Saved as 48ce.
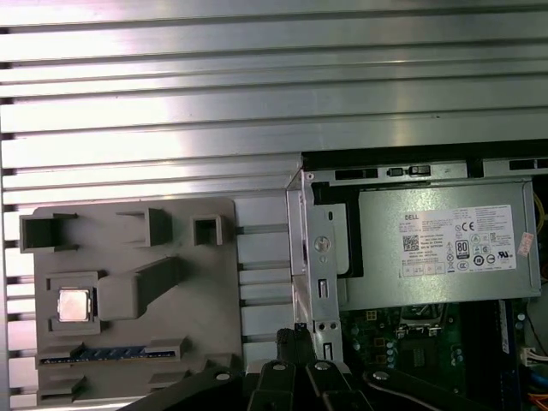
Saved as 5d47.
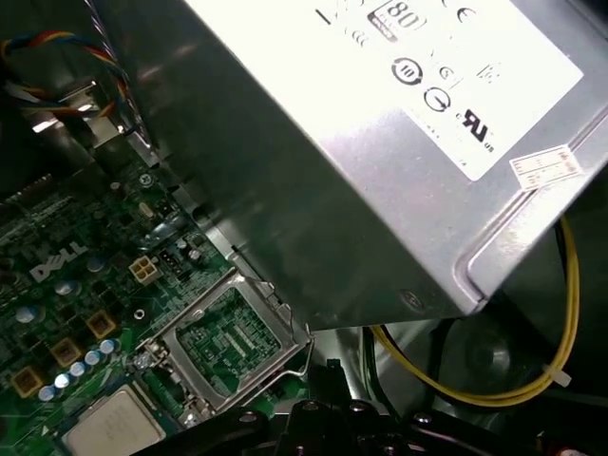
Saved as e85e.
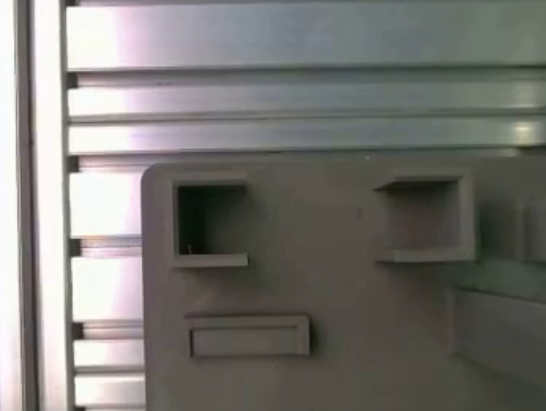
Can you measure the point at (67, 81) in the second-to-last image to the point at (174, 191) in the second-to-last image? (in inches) 2.8 in
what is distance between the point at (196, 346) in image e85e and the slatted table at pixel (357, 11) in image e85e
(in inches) 7.0 in
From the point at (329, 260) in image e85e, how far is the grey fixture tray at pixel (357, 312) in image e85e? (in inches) 1.1 in
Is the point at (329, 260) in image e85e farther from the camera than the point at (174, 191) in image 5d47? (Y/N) Y
